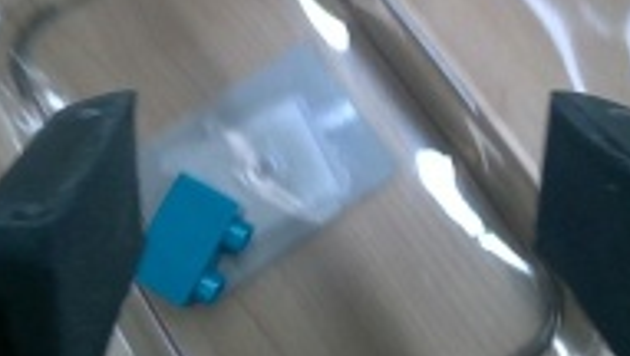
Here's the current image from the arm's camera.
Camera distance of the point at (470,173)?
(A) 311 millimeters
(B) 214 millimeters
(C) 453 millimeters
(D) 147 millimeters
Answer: (B) 214 millimeters
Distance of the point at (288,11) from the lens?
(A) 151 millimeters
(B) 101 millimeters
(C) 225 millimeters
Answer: (C) 225 millimeters
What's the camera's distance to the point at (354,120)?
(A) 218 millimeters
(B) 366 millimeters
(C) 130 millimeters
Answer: (A) 218 millimeters
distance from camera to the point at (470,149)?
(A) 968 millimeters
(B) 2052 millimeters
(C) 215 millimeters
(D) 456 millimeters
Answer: (C) 215 millimeters
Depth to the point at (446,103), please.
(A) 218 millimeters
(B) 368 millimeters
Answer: (A) 218 millimeters
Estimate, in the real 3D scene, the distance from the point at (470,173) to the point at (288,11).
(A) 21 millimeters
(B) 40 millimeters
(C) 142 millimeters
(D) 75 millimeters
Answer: (D) 75 millimeters
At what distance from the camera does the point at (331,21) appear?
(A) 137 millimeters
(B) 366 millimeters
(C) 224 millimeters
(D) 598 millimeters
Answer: (C) 224 millimeters
